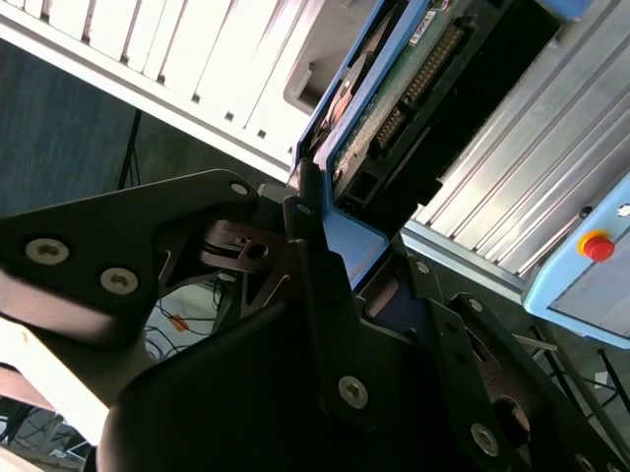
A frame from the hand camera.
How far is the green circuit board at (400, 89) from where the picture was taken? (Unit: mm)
118 mm
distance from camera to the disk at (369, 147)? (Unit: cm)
12.3 cm
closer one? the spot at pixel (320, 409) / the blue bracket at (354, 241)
the spot at pixel (320, 409)
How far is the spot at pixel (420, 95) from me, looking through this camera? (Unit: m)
0.113 m
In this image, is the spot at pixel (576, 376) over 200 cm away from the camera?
no
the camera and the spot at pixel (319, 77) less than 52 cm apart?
yes
